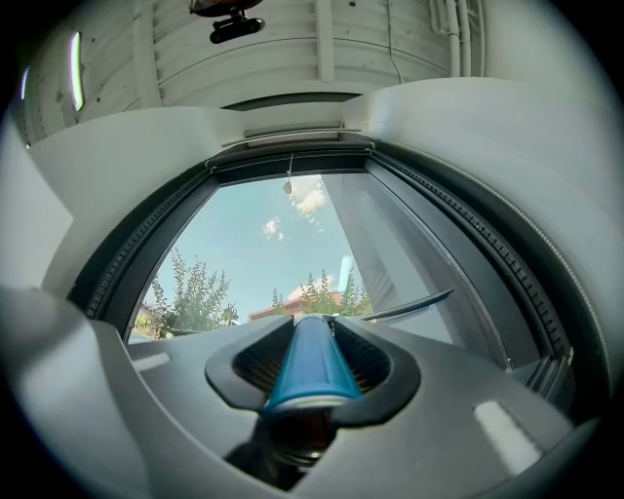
Input: Say whether the spot at (x=345, y=154) is located less than 1000 mm from the camera that shot this. Write 1 for yes and 0 for no.
Output: 1
Input: Please tell me whether the spot at (x=295, y=161) or the spot at (x=448, y=229) is farther from the camera.
Output: Probably the spot at (x=295, y=161).
Input: Compare the depth of the spot at (x=281, y=112) and the spot at (x=416, y=187). Which is farther?
Output: My answer is the spot at (x=281, y=112).
Input: What's the camera depth reading for the spot at (x=243, y=184)? Use millimetres. Roughly is fine.
Output: Roughly 560 mm.
Input: Depth of the spot at (x=255, y=123) from the viewer? Use millimetres. Roughly is fine.
Output: 909 mm.
